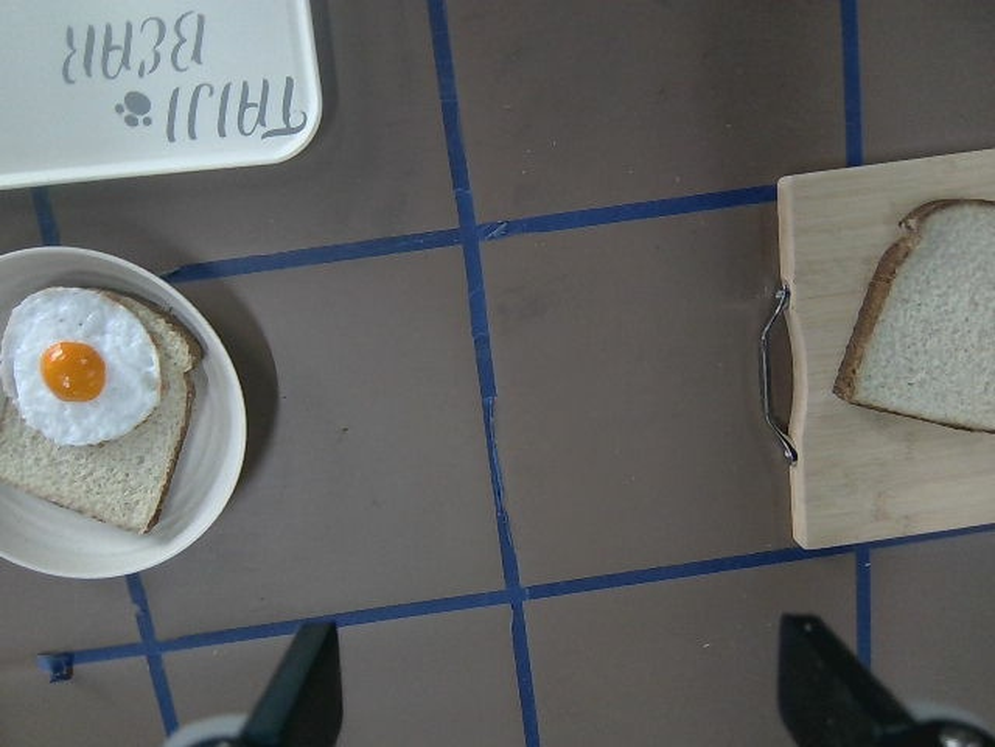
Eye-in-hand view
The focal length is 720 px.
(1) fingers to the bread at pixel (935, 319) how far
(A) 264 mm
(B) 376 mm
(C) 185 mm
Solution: B
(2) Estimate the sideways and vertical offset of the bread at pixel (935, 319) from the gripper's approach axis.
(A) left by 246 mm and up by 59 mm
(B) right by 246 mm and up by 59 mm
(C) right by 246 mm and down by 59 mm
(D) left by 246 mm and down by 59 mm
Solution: B
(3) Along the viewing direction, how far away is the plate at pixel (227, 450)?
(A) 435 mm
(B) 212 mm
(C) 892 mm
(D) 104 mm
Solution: A
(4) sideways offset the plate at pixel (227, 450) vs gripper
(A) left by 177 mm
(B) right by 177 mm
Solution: A
